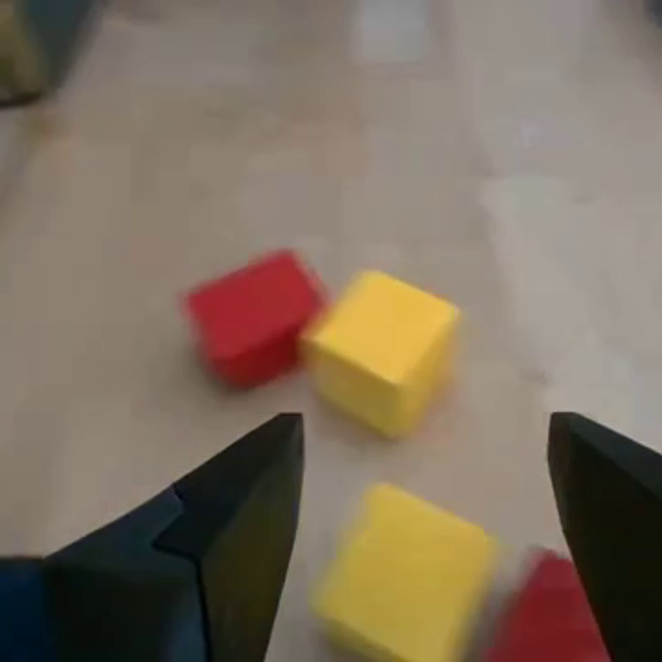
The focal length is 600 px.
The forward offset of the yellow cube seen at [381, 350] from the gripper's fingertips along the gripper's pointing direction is 1.8 inches.
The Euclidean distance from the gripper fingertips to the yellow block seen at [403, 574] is 1.2 inches.
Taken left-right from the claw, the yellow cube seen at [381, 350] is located 0.3 inches left.
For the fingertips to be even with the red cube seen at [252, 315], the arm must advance 2.7 inches.
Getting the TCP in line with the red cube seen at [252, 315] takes 1.7 inches left and 0.0 inches up.
